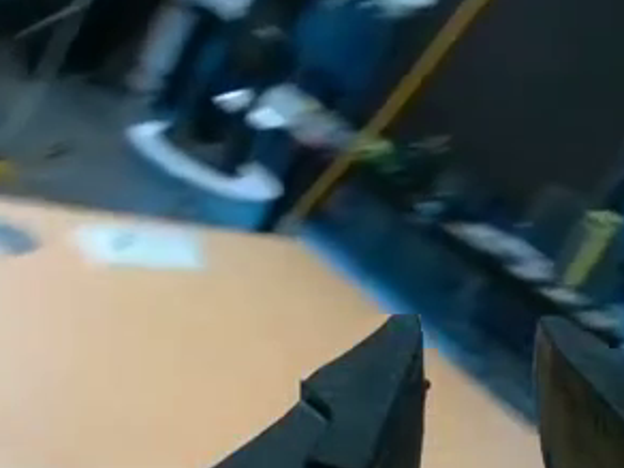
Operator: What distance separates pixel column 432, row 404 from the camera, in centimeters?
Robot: 93.6 centimeters
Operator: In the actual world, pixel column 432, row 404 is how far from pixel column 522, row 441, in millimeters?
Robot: 150 millimeters
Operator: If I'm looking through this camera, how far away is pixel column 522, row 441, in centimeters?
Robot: 96.0 centimeters
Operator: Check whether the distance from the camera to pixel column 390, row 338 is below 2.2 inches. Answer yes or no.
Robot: no
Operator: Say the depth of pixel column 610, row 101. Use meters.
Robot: 3.058 meters
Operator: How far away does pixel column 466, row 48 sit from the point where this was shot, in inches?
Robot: 134.6 inches
